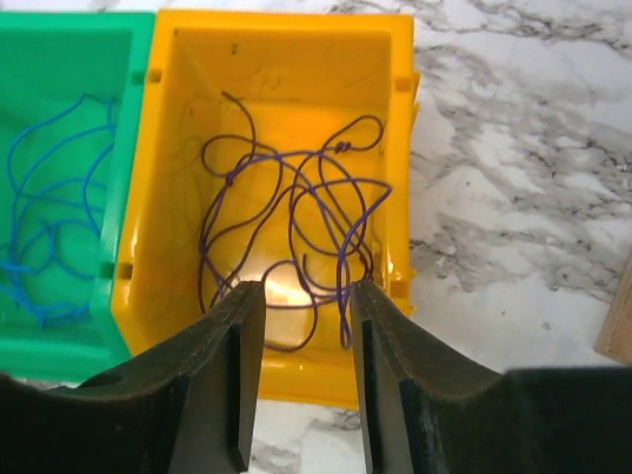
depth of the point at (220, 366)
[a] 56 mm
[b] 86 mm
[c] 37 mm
[b]
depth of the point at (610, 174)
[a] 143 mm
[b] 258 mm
[b]
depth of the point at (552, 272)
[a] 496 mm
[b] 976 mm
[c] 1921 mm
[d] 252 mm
[d]
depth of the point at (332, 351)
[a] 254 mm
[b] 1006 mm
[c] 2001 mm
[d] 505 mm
[a]
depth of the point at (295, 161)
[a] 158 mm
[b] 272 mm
[b]
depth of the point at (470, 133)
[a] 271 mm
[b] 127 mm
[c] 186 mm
[a]
